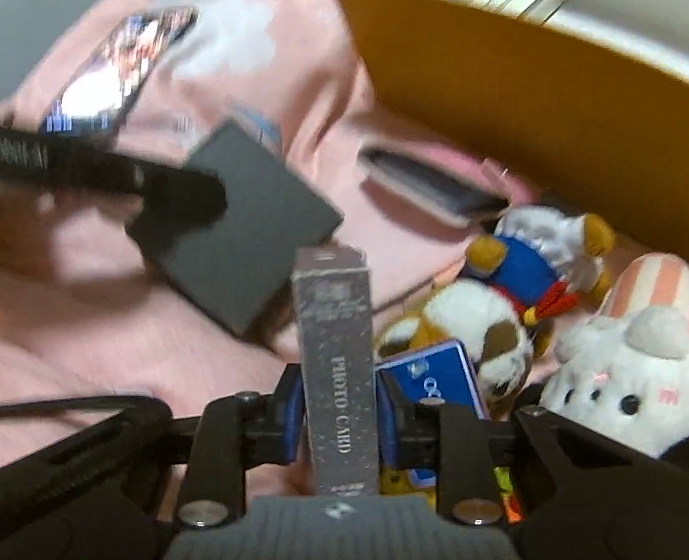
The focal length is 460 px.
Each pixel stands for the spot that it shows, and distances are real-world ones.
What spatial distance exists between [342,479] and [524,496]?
0.172 feet

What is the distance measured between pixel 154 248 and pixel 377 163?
117 mm

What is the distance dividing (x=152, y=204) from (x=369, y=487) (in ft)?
0.43

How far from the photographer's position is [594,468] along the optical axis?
0.07 metres

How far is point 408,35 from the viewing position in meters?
0.23

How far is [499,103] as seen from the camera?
22.4cm

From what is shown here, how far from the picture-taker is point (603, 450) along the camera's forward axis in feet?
0.23

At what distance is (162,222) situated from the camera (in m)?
0.18

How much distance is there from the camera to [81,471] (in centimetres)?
6.1

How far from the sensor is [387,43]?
0.837 ft

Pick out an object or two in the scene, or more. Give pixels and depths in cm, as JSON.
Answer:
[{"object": "orange box", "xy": [599, 97], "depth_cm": 16.8}, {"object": "dark flat case", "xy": [425, 184], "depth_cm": 22.0}, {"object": "grey photo card box", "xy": [337, 359], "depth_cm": 10.7}, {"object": "blue-dressed doll", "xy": [531, 259], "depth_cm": 18.2}, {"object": "grey wallet", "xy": [244, 228], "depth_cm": 18.7}, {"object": "blue card", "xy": [437, 377], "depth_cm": 14.4}]

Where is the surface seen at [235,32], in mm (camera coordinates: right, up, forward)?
(-76, 172, 287)

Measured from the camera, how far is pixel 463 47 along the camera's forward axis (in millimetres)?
211

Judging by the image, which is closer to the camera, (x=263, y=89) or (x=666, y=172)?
(x=666, y=172)

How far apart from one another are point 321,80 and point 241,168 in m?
0.15

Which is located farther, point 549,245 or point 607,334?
point 549,245

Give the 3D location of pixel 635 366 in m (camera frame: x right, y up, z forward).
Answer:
(0.098, -0.030, 0.134)

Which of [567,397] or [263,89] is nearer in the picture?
[567,397]
